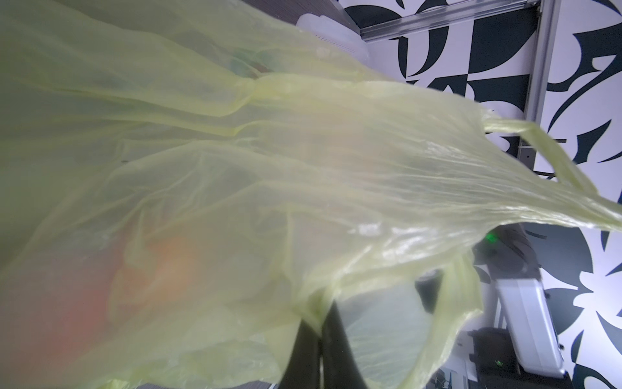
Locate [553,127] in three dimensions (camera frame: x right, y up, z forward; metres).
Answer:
(0.605, 0.143, 0.554)

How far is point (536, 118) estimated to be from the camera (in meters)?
0.550

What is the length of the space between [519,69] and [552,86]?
0.267ft

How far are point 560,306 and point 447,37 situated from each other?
2.545 feet

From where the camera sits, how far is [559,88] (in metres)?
0.537

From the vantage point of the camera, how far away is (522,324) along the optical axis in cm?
29.6

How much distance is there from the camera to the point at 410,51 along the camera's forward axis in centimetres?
68.4

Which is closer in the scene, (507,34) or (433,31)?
(507,34)

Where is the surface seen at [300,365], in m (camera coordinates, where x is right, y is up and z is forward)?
(-0.004, -0.045, 0.058)

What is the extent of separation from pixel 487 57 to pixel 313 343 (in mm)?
807

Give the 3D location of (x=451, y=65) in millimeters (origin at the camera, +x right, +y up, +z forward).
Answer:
(398, 336, 641)

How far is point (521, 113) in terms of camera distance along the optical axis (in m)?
0.581

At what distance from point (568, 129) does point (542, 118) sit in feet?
0.199

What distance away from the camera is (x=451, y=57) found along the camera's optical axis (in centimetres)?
63.8

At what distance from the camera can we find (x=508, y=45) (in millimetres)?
574

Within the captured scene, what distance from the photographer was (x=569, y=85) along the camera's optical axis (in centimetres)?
52.8

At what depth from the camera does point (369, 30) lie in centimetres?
69.6

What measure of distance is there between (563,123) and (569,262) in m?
0.339

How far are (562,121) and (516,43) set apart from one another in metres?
0.220

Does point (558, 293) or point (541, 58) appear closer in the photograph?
point (541, 58)
